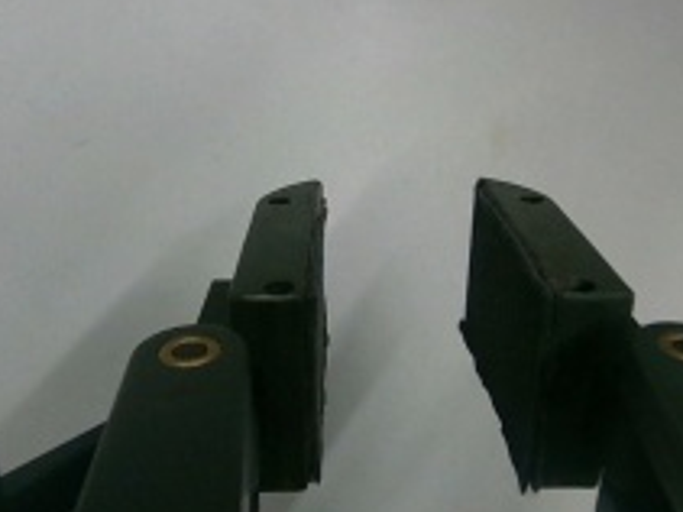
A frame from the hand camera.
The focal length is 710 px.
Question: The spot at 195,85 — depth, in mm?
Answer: 145 mm

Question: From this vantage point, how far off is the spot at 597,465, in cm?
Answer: 8.0 cm

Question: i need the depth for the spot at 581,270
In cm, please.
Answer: 8.0 cm

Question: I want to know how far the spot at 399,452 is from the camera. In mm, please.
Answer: 126 mm

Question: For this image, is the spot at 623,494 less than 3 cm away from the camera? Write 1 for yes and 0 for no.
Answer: 0

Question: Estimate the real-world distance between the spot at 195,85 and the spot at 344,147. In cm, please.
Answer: 3.3 cm

